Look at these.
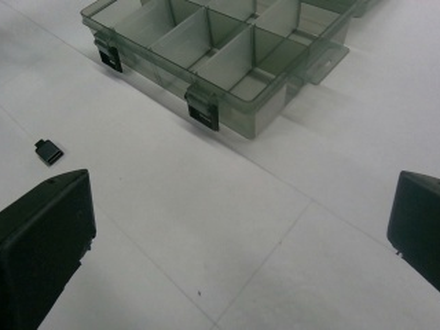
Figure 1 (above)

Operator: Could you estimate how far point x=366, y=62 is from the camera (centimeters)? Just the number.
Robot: 24.4
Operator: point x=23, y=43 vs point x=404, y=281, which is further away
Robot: point x=23, y=43
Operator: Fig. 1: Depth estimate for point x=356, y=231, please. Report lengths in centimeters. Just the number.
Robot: 17.6
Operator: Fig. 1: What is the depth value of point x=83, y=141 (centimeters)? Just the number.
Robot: 24.0
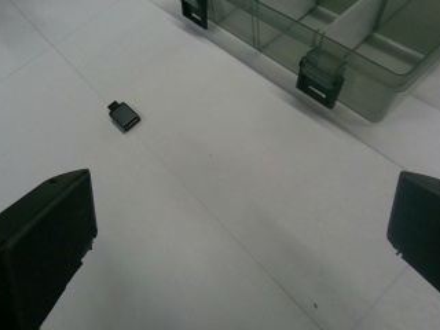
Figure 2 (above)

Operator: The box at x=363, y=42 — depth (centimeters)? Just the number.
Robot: 20.4
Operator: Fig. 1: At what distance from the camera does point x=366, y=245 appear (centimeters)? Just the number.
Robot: 17.2
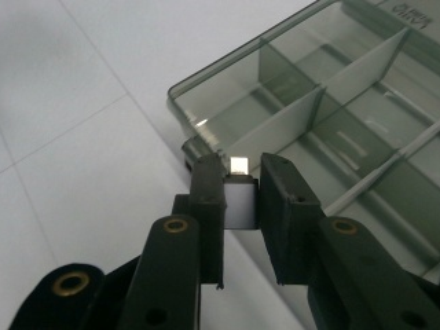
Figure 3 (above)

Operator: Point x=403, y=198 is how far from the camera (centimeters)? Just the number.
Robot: 14.7
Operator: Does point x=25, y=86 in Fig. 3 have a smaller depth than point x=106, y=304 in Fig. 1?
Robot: No.
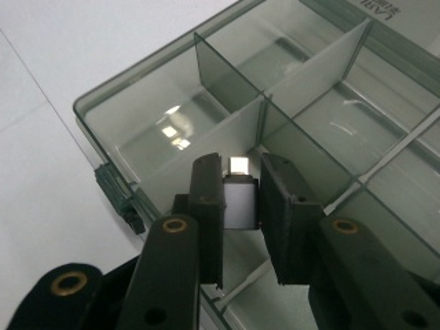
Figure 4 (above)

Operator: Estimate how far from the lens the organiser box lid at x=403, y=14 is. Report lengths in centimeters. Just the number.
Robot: 18.9
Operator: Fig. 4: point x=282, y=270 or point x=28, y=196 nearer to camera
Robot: point x=282, y=270
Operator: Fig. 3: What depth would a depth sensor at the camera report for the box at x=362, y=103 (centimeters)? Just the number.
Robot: 19.2
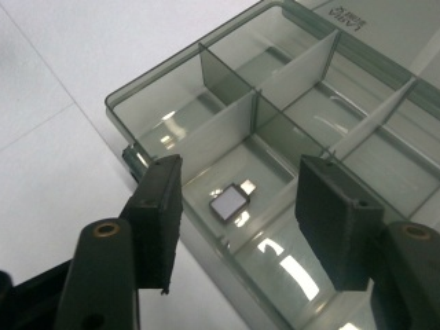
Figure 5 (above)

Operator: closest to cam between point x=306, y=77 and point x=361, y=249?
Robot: point x=361, y=249
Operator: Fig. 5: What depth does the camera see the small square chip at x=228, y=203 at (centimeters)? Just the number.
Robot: 16.2
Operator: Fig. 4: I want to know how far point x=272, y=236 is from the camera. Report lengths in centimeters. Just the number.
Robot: 8.2
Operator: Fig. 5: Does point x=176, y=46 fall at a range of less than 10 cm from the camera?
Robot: No.
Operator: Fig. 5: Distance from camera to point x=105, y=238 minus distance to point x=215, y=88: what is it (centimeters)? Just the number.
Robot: -13.0
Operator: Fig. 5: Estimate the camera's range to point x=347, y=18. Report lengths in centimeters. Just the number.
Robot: 22.9
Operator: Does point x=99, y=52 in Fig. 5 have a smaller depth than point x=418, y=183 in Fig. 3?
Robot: No.
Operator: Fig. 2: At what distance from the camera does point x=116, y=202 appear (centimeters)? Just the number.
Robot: 18.3
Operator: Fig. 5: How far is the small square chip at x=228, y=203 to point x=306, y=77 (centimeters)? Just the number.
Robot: 9.1
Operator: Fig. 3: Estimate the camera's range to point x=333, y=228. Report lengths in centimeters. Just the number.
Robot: 6.9
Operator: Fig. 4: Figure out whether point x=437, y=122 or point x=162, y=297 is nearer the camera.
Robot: point x=162, y=297
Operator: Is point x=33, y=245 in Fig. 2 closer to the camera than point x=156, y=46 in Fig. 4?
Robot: Yes.
